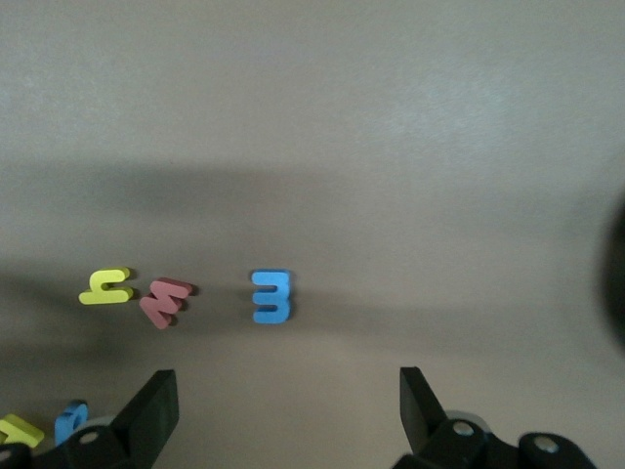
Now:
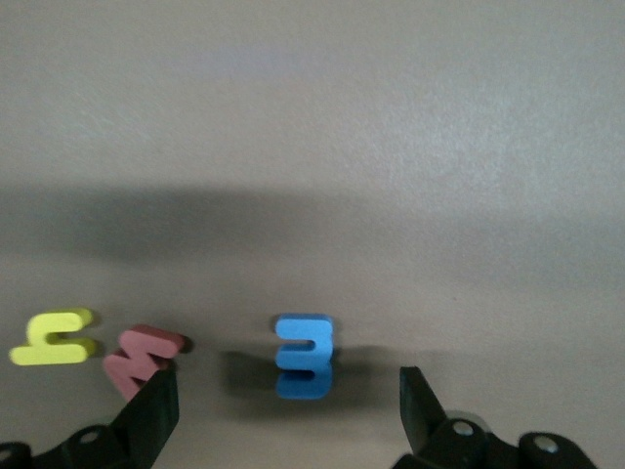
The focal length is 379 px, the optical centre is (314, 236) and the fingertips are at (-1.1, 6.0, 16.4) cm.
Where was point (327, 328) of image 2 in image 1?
[286, 278]
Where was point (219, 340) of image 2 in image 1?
[216, 286]
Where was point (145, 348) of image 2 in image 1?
[167, 292]
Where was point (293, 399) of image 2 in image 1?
[264, 323]
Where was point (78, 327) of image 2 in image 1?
[122, 279]
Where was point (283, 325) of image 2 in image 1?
[257, 276]
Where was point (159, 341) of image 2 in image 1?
[176, 287]
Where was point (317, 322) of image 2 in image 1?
[279, 274]
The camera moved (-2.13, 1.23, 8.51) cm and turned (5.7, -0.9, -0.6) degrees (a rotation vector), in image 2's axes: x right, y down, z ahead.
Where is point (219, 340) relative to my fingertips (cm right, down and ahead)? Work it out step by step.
In image 1: (216, 286)
Lens distortion: small
Without the rotation = (216, 286) rotated by (-5.7, 0.9, 0.6) degrees = (220, 324)
Disparity in y = 324 - 340 = -16 px
Pixels from centre = 324 - 236 = 88 px
Depth = (focal length * move down - pixels from centre * move ahead) / disparity = (379 * 1.23 - 88 * 8.51) / (-16) = (466.17 - 748.88) / (-16) = -282.71 / (-16) = 17.7 cm
Right of the camera = (x - centre x) * depth / focal length = (219 - 314) * 17.7 / 379 = -4.4 cm
Down from the camera = (y - centre y) * depth / focal length = (340 - 236) * 17.7 / 379 = 4.9 cm
Offset = (right, down, depth) - fingertips = (-4.4, 4.9, 17.7) - (-1.1, 6.0, 16.4) = (-3.3, -1.1, 1.3) cm
Between the fingers? maybe
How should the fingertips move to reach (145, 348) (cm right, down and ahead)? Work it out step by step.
In image 1: (167, 292)
Lens distortion: small
Without the rotation = (167, 292) rotated by (-5.7, 0.9, 0.6) degrees = (170, 329)
Disparity in x = 170 - 145 = 25 px
Pixels from centre = 170 - 314 = -144 px
Depth = (focal length * move right - pixels from centre * move ahead) / disparity = (379 * (-2.13) - (-144) * 8.51) / 25 = (-807.27 - (-1225.44)) / 25 = 418.17 / 25 = 16.7 cm
Right of the camera = (x - centre x) * depth / focal length = (145 - 314) * 16.7 / 379 = -7.4 cm
Down from the camera = (y - centre y) * depth / focal length = (348 - 236) * 16.7 / 379 = 4.9 cm
Offset = (right, down, depth) - fingertips = (-7.4, 4.9, 16.7) - (-1.1, 6.0, 16.4) = (-6.3, -1.1, 0.3) cm
Between the fingers? no
